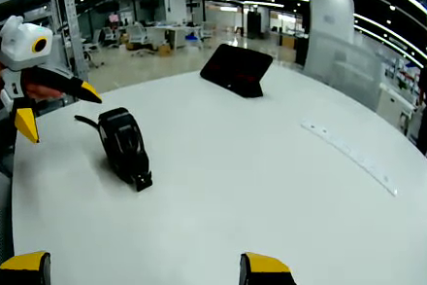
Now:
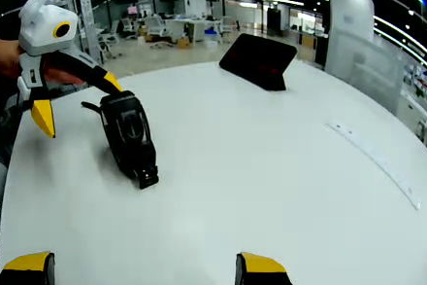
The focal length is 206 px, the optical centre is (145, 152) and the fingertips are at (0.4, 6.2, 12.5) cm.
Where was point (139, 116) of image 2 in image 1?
[133, 129]
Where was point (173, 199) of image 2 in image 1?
[166, 202]
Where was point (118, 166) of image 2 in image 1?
[116, 173]
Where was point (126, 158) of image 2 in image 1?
[123, 165]
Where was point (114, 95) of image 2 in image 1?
[108, 111]
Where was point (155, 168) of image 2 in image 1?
[149, 173]
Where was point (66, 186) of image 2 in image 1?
[69, 192]
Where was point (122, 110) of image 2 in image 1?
[120, 125]
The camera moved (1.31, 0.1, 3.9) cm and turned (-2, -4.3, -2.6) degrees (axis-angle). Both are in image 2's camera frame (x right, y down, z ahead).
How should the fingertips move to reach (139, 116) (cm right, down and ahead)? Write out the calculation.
Match in image 1: (133, 129)
Lens distortion: small
With the camera's turn undone = (133, 129) rotated by (2, 4.3, 2.6) degrees = (150, 122)
Parallax in x = 150 - 139 = 11 px
Pixels from centre = 150 - 145 = 5 px
Depth = (focal length * move right - pixels from centre * move ahead) / parallax = (206 * 1.31 - 5 * 3.9) / 11 = (269.86 - 19.5) / 11 = 250.36 / 11 = 22.8 cm
Right of the camera = (x - centre x) * depth / focal length = (139 - 145) * 22.8 / 206 = -0.7 cm
Down from the camera = (y - centre y) * depth / focal length = (116 - 152) * 22.8 / 206 = -4.0 cm
From the fingertips = (right, down, depth) - fingertips = (-0.7, -4.0, 22.8) - (0.4, 6.2, 12.5) = (-1.1, -10.2, 10.3) cm
Between the fingers? no
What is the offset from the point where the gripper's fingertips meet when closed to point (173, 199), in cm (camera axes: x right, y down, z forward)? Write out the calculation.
Match in image 1: (166, 202)
Lens distortion: small
With the camera's turn undone = (166, 202) rotated by (2, 4.3, 2.6) degrees = (179, 196)
Parallax in x = 179 - 173 = 6 px, too small to triangulate
Estimated depth ≈ 21.3 cm
Right of the camera = (x - centre x) * depth / focal length = (173 - 145) * 21.3 / 206 = 2.9 cm
Down from the camera = (y - centre y) * depth / focal length = (199 - 152) * 21.3 / 206 = 4.9 cm
From the fingertips = (right, down, depth) - fingertips = (2.9, 4.9, 21.3) - (0.4, 6.2, 12.5) = (2.5, -1.3, 8.8) cm
Between the fingers? no
